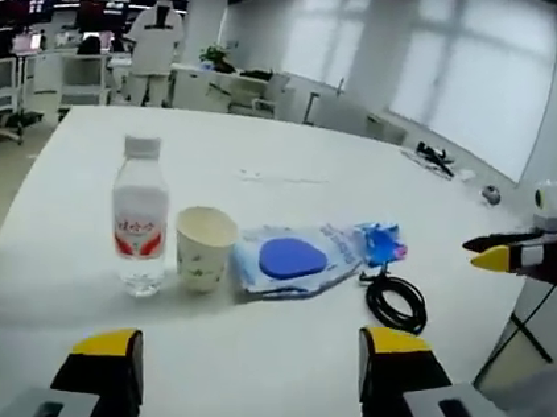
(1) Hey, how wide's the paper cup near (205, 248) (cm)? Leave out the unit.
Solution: 5.7
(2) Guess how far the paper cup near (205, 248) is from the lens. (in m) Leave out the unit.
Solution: 0.270
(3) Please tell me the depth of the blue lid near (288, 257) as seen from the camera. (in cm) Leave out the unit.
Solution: 39.4
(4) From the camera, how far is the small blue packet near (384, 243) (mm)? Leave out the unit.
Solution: 501
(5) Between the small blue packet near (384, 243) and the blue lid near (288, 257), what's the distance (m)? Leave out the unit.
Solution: 0.234
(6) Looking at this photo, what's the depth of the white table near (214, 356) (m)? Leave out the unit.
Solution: 0.248
